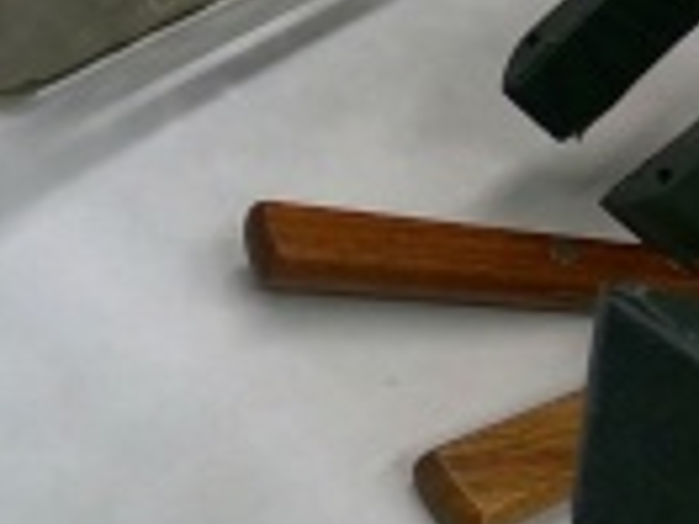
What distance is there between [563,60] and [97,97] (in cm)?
9.6

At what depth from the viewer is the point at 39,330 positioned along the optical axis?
0.646 ft

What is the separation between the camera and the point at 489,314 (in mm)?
235

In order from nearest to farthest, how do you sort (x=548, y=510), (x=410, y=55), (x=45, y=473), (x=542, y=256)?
1. (x=45, y=473)
2. (x=548, y=510)
3. (x=542, y=256)
4. (x=410, y=55)

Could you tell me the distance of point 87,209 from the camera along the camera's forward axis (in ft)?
0.72

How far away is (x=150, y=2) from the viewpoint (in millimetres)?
252

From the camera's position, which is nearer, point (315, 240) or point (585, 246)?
point (315, 240)

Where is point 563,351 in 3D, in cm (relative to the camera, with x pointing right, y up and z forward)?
(3.9, -1.7, 23.4)

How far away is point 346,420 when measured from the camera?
0.20m

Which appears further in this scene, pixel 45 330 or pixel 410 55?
pixel 410 55

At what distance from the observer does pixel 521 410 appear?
22.0 cm

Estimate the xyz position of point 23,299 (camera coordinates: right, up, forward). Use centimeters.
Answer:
(-5.9, -0.7, 20.1)

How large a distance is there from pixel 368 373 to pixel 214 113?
7.3 centimetres

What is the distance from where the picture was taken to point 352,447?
0.20m

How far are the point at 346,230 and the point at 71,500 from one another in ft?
0.24

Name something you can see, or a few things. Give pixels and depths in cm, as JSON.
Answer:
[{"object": "fork", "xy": [516, 468], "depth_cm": 19.7}]

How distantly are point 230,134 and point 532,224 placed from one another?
0.07 m

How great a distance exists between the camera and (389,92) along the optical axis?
0.908 feet
